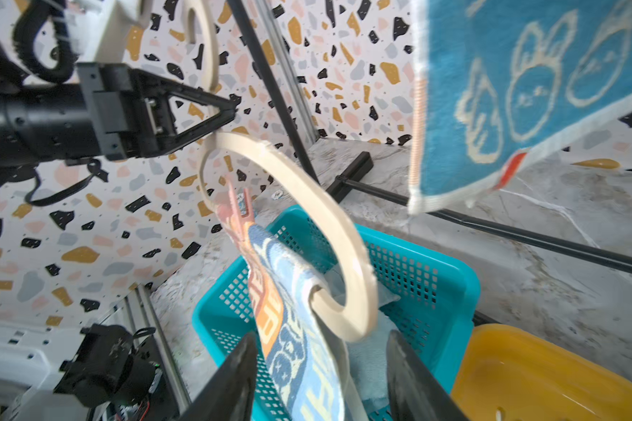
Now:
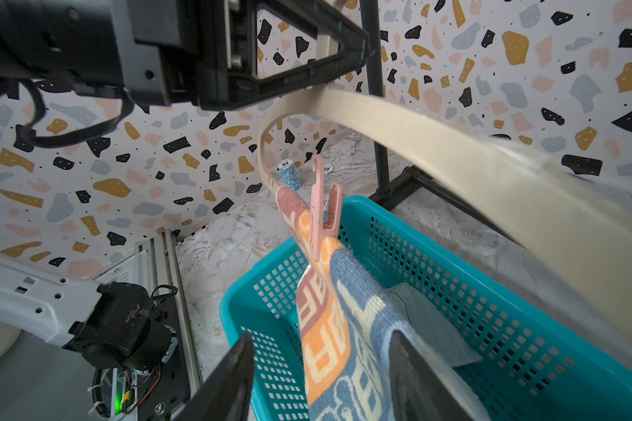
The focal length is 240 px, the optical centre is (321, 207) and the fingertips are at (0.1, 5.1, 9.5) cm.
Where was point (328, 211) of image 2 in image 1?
[246, 206]
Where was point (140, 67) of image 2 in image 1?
[109, 143]
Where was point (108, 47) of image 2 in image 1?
[86, 135]
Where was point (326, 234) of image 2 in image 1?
[245, 220]
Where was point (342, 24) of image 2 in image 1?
[215, 99]
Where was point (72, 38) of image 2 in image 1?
[66, 137]
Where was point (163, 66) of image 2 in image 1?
[121, 140]
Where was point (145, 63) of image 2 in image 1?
[111, 141]
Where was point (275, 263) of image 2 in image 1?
[235, 273]
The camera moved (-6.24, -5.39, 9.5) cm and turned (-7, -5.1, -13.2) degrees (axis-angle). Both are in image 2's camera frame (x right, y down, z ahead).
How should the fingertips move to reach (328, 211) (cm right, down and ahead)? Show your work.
Match in image 1: (246, 206)
Lens distortion: small
Without the rotation = (246, 206) rotated by (7, 5.1, 13.2) degrees = (273, 163)
Parallax in x = 273 − 328 = -55 px
Pixels from centre = 273 − 321 = -48 px
Depth = (focal length × move right − pixels from centre × move ahead) ÷ parallax = (240 × (-6.24) − (-48) × 9.5) ÷ (-55) = (-1497.6 − (-456)) ÷ (-55) = -1041.6 ÷ (-55) = 18.9 cm
Right of the camera = (x − centre x) × depth ÷ focal length = (328 − 321) × 18.9 ÷ 240 = 0.6 cm
Down from the camera = (y − centre y) × depth ÷ focal length = (211 − 207) × 18.9 ÷ 240 = 0.3 cm
From the fingertips = (right, down, depth) − fingertips = (0.6, 0.3, 18.9) − (0.1, 5.1, 9.5) = (0.5, -4.8, 9.4) cm
If I closed now, would that point be between the fingertips? no
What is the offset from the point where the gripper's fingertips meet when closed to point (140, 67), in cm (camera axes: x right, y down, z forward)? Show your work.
Match in image 1: (109, 143)
Lens distortion: small, but non-square pixels can throw off triangulation
Estimated depth ≈ 9.1 cm
Right of the camera ≈ -6.9 cm
Down from the camera ≈ -4.9 cm
From the fingertips = (right, down, depth) − fingertips = (-6.9, -4.9, 9.1) − (0.1, 5.1, 9.5) = (-7.0, -10.0, -0.4) cm
If I closed now, would that point be between the fingertips? no
